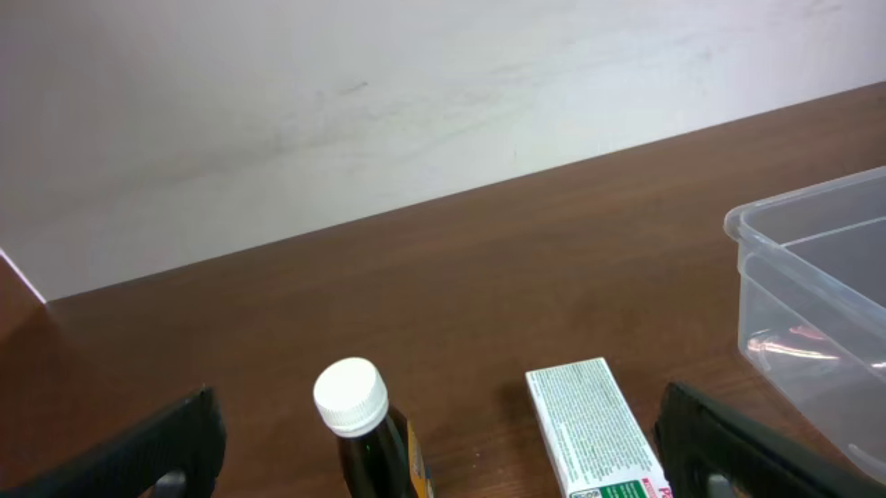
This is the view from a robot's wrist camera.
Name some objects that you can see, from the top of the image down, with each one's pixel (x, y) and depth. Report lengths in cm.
1. clear plastic container: [811, 260]; 27.4 cm
2. white green box: [595, 447]; 23.7 cm
3. brown bottle: [380, 453]; 18.4 cm

